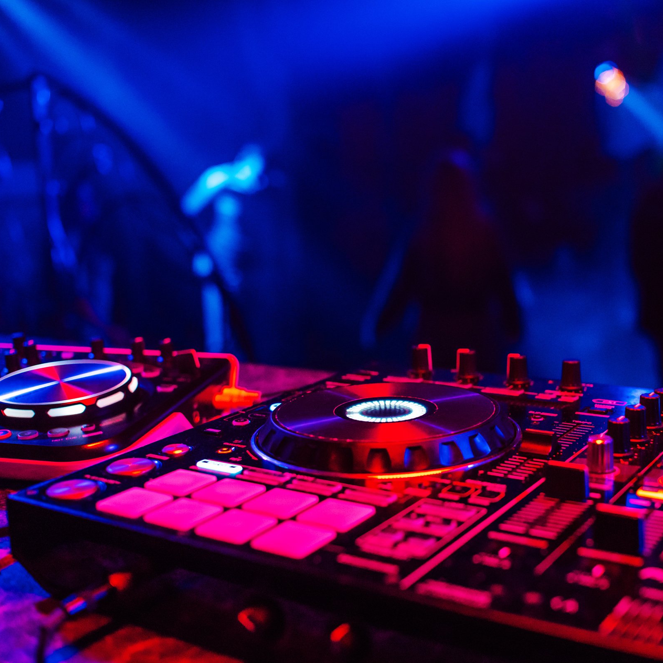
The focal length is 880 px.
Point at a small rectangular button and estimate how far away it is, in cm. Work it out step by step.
Pixel: (293, 539)
Edges: (251, 543), (336, 536)
Span in pixels = √((336 − 251)² + (543 − 536)²) = 85 px
True span ≈ 4.0 cm
Distance = focal length × true span / span in pixels = 880 × 4.0 / 85 = 41.4 cm
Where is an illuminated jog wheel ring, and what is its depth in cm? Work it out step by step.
Pixel: (385, 432)
Edges: (254, 436), (517, 426)
Span in pixels = √((517 − 254)² + (436 − 426)²) = 263 px
True span ≈ 15.4 cm
Distance = focal length × true span / span in pixels = 880 × 15.4 / 263 = 51.5 cm
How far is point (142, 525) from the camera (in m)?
0.43
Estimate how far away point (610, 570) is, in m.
0.37
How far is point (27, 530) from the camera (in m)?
0.46
